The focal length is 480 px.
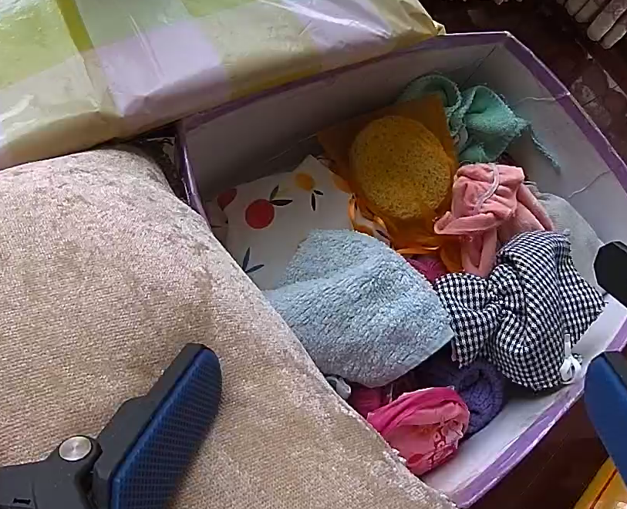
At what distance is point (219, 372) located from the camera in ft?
0.384

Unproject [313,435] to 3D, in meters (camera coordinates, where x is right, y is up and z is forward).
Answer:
(-0.001, -0.049, 0.124)

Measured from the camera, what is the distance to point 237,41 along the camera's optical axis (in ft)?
0.766

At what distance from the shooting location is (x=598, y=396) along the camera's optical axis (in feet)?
0.311

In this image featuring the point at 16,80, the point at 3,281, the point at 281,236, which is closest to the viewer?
the point at 3,281

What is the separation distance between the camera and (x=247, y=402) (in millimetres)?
119

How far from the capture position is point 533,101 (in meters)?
0.375

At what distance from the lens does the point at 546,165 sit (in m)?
0.395

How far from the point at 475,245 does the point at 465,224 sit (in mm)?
17

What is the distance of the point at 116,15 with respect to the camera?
220 millimetres

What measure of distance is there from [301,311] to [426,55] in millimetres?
223

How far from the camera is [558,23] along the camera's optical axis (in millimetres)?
1529

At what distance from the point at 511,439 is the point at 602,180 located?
254 millimetres

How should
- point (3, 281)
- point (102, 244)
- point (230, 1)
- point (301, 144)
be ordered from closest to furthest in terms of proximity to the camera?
point (3, 281)
point (102, 244)
point (230, 1)
point (301, 144)

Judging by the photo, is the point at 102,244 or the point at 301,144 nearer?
the point at 102,244

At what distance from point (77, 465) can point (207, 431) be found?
0.039 meters

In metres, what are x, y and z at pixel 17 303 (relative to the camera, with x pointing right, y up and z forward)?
(-0.078, -0.014, 0.106)

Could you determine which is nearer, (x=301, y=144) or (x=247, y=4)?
(x=247, y=4)

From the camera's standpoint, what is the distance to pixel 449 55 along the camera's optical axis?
1.145 feet

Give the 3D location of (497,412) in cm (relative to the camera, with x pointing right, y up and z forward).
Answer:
(11.9, -10.8, 29.0)

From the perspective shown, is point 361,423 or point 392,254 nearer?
point 361,423

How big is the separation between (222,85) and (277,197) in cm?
9.4
